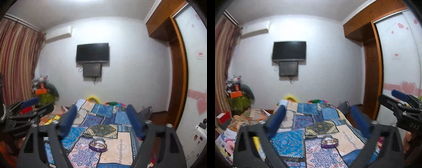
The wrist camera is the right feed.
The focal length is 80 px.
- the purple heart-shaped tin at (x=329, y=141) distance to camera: 35cm
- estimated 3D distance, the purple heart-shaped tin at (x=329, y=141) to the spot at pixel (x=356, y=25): 208cm
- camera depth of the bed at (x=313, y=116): 82cm
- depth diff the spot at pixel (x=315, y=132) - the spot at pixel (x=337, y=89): -147cm
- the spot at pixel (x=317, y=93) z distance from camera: 179cm
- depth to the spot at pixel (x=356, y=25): 131cm
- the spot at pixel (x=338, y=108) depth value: 175cm
